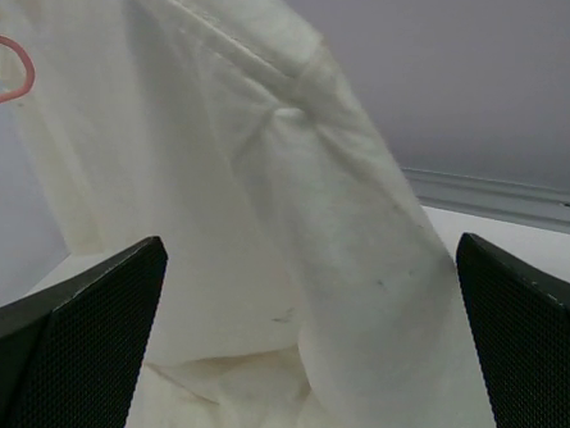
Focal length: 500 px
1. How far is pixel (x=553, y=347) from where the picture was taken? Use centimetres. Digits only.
9.2
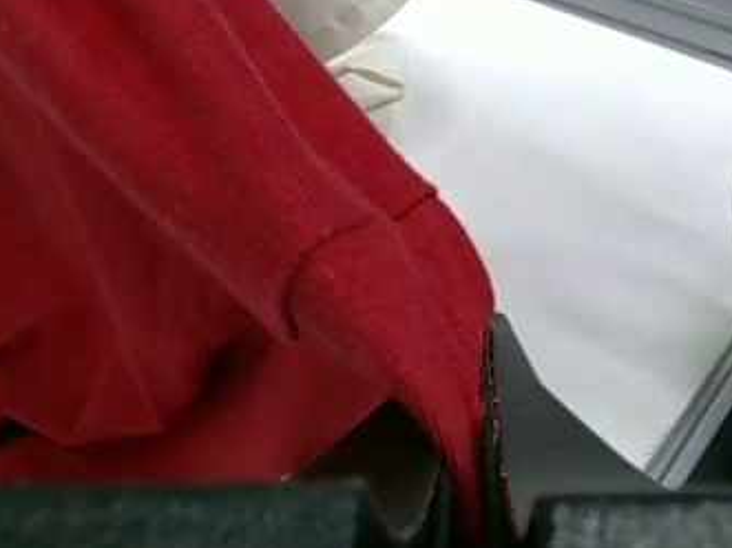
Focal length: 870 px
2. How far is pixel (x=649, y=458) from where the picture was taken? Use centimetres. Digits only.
38.9
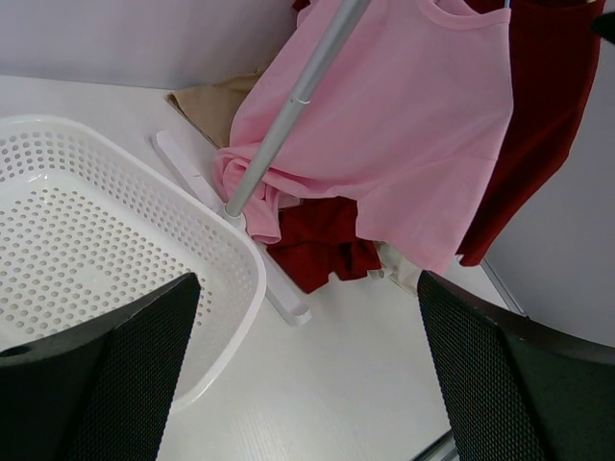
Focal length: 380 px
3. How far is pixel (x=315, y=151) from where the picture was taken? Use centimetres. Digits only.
50.4
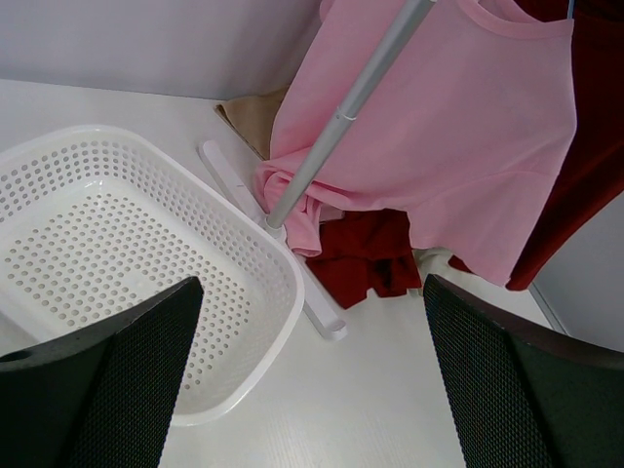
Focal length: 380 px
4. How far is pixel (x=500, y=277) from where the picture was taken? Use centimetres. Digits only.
39.3
